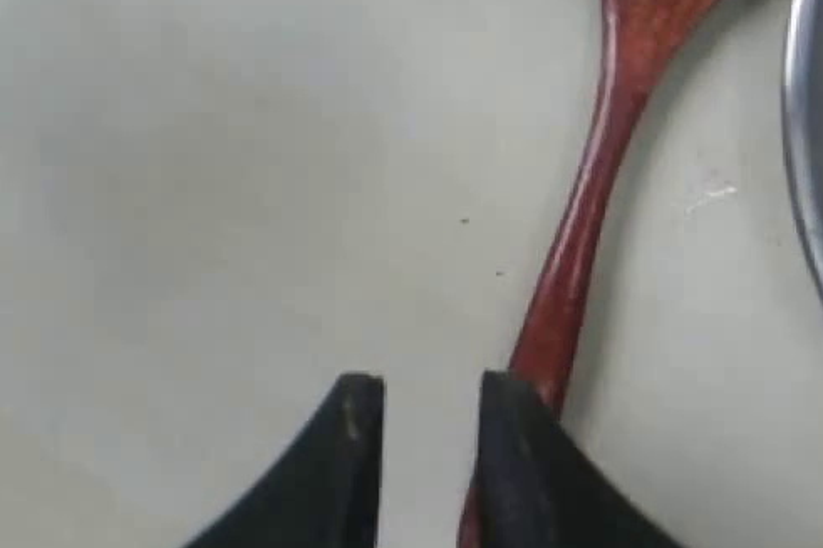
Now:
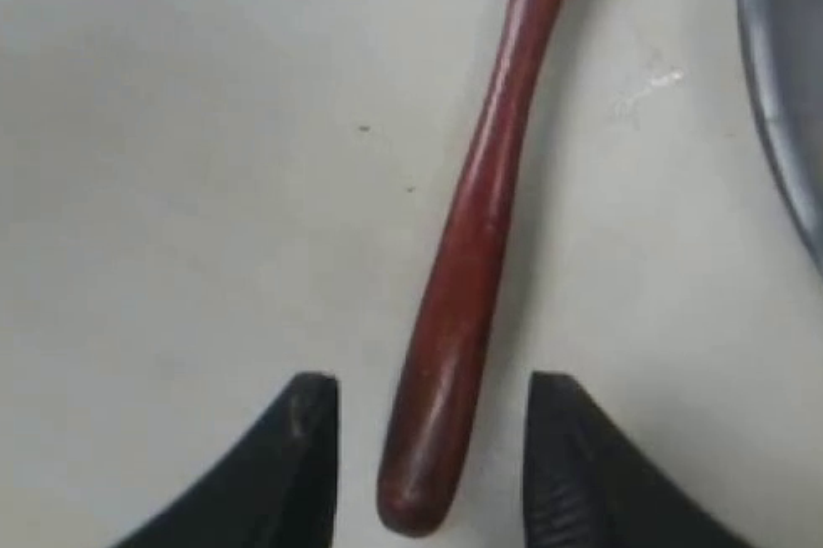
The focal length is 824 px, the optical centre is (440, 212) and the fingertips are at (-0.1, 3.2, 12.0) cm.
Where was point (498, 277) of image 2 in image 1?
[573, 352]
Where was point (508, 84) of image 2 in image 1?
[588, 191]
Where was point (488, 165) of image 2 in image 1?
[568, 257]
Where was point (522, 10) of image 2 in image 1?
[602, 132]
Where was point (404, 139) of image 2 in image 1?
[496, 233]
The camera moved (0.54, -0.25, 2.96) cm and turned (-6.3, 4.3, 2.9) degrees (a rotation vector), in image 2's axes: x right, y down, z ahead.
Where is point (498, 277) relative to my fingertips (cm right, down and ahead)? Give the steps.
Match in image 1: (573, 352)
Lens distortion: small
Corrected for the turn = (573, 352) rotated by (6.3, -4.3, -2.9) degrees = (513, 254)
Disparity in y = 254 - 277 = -23 px
Pixels from centre = 254 - 212 = 42 px
Depth = (focal length * move down - pixels from centre * move ahead) / disparity = (824 * (-0.25) - 42 * 2.96) / (-23) = (-206 - 124.32) / (-23) = -330.32 / (-23) = 14.4 cm
Right of the camera = (x - centre x) * depth / focal length = (498 - 440) * 14.4 / 824 = 1.0 cm
Down from the camera = (y - centre y) * depth / focal length = (277 - 212) * 14.4 / 824 = 1.1 cm
From the fingertips = (right, down, depth) - fingertips = (1.0, 1.1, 14.4) - (-0.1, 3.2, 12.0) = (1.1, -2.1, 2.4) cm
Between the fingers? no
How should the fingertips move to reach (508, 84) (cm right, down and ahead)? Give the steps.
Match in image 1: (588, 191)
Lens distortion: small
Corrected for the turn = (588, 191) rotated by (6.3, -4.3, -2.9) degrees = (522, 94)
Disparity in x = 522 - 508 = 14 px
Pixels from centre = 522 - 440 = 82 px
Depth = (focal length * move right - pixels from centre * move ahead) / disparity = (824 * 0.54 - 82 * 2.96) / 14 = (444.96 - 242.72) / 14 = 202.24 / 14 = 14.4 cm
Right of the camera = (x - centre x) * depth / focal length = (508 - 440) * 14.4 / 824 = 1.2 cm
Down from the camera = (y - centre y) * depth / focal length = (84 - 212) * 14.4 / 824 = -2.2 cm
From the fingertips = (right, down, depth) - fingertips = (1.2, -2.2, 14.4) - (-0.1, 3.2, 12.0) = (1.3, -5.4, 2.4) cm
Between the fingers? no
